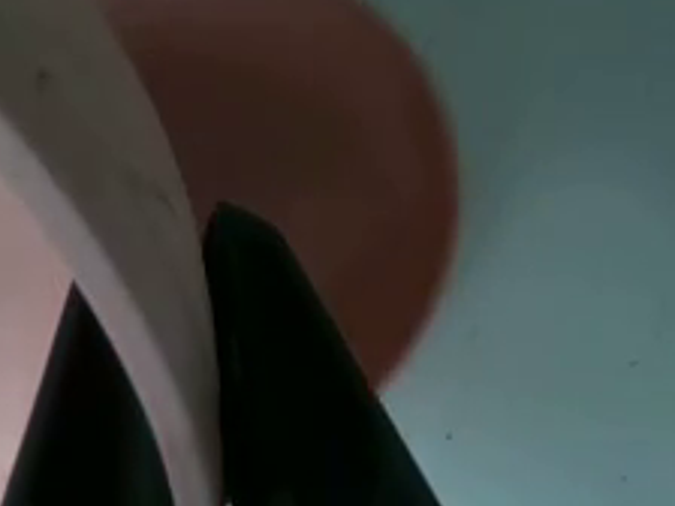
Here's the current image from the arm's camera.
Looking at this photo, what's the depth of point [176, 423]?
a: 4.1 cm
b: 7.6 cm
=> b
How far away from the viewer does point [125, 143] sit?
a: 8.0 cm
b: 4.8 cm
=> a
Checking: how far is point [125, 143] from point [1, 362]?
a: 6.9 cm
b: 10.8 cm
=> a
distance from point [543, 230] to point [471, 188], in cm?
=> 1.7 cm.
What's the depth to point [287, 16]?
a: 23.1 cm
b: 43.4 cm
=> a
Figure out whether point [1, 362] or point [543, 230] is nearer the camera.
a: point [543, 230]
b: point [1, 362]
=> b
